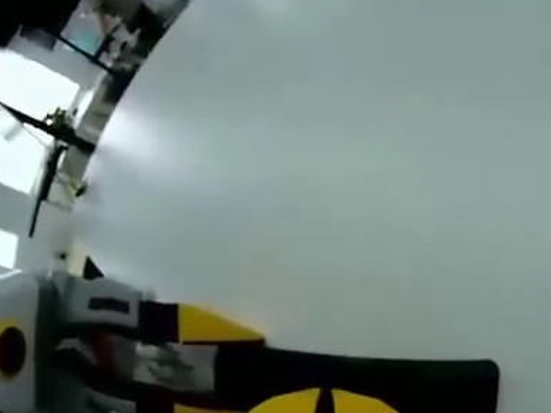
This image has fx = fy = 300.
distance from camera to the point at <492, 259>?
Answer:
10.4 cm
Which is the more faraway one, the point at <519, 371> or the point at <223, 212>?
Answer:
the point at <223, 212>
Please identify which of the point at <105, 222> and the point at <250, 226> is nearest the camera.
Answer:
the point at <250, 226>
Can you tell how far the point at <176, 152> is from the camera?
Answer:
32.3 cm
